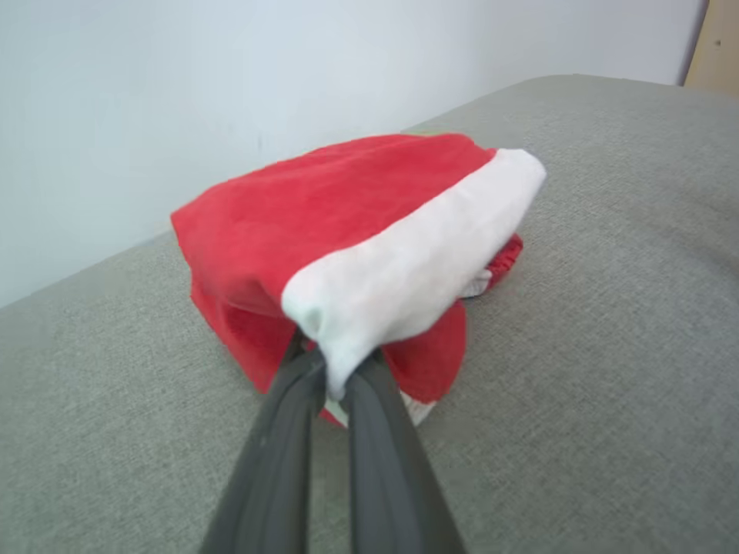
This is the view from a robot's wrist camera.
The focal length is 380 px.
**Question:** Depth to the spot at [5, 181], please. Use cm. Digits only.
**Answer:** 35.0

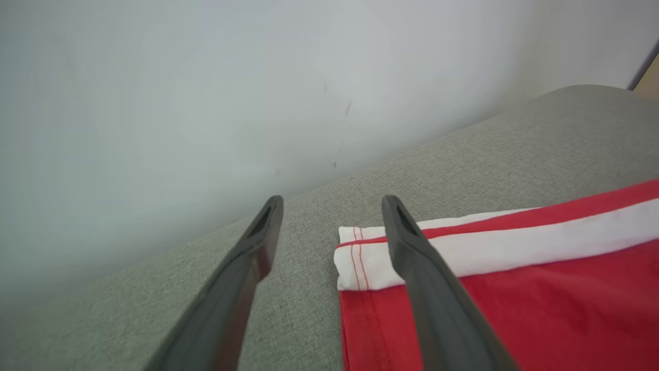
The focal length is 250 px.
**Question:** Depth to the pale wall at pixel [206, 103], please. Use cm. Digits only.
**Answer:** 25.3

